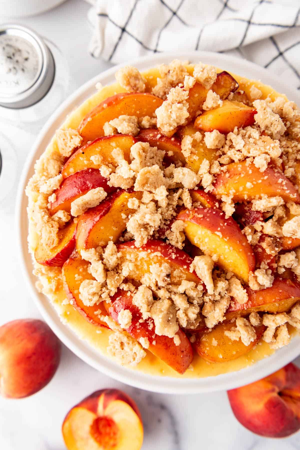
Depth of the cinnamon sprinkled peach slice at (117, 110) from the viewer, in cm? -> about 41.5 cm
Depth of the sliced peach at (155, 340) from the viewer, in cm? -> about 39.8 cm
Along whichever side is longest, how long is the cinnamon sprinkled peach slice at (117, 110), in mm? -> about 61 mm
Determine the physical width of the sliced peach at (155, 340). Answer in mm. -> about 26 mm
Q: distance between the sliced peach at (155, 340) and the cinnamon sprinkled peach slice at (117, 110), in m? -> about 0.164 m
